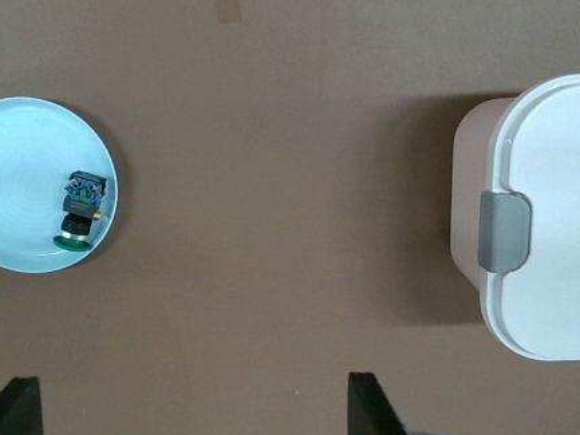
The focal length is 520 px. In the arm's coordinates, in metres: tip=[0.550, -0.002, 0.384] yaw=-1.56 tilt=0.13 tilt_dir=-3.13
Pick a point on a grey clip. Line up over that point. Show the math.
Grey clip: at (506, 229)
Going straight down, the gripper lands at: (220, 167)
Gap right in the image ≈ 0.227 m
Gap up in the image ≈ -0.027 m
Image right, in the arm's axes = (cos(yaw), sin(yaw)) = (cos(-1.56), sin(-1.56)) = (0.011, -1.000)
Image up, in the arm's axes = (-sin(yaw), cos(yaw)) = (1.000, 0.011)
Move = gap right · image right + gap up · image up = 0.227 · (0.011, -1.000) + (-0.027) · (1.000, 0.011) = (-0.025, -0.227) m
Target = tip + move = (0.550, -0.002) + (-0.025, -0.227) = (0.525, -0.229) m
Distance to move = √((-0.025)² + (-0.227)²) = 0.228 m
Already lined up (within 0.02 m)? 0.228 ≥ 0.02, so no
